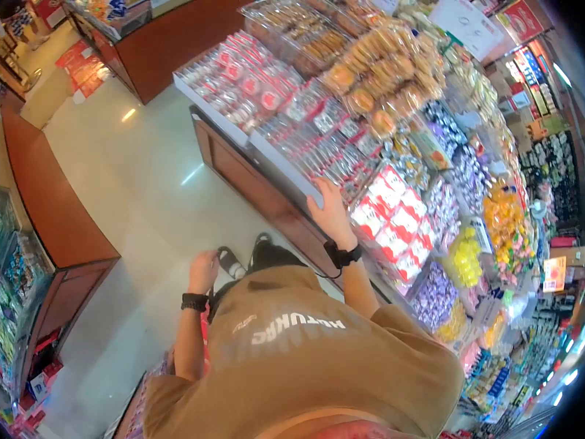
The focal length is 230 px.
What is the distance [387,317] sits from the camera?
1.129 feet

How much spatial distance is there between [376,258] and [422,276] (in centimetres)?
30.2

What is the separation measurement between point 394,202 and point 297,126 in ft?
1.26

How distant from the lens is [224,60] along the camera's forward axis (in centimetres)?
57.8

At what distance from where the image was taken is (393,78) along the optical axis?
479 mm

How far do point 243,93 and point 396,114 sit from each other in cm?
49.2

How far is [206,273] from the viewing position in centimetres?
54.0

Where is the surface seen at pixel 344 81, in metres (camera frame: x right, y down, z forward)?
(0.157, -0.393, 0.543)

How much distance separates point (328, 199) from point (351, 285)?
0.20 m

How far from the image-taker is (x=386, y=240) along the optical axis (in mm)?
638

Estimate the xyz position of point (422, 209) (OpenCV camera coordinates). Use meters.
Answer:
(0.463, -0.033, 0.701)

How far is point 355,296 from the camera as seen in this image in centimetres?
47.0

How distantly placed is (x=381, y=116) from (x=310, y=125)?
8.58 inches

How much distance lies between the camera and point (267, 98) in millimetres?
617

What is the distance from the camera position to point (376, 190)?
658mm

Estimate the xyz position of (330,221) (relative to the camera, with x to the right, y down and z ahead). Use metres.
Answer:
(0.081, 0.005, 0.476)

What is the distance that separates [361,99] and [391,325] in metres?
0.59

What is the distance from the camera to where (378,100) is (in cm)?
59.0
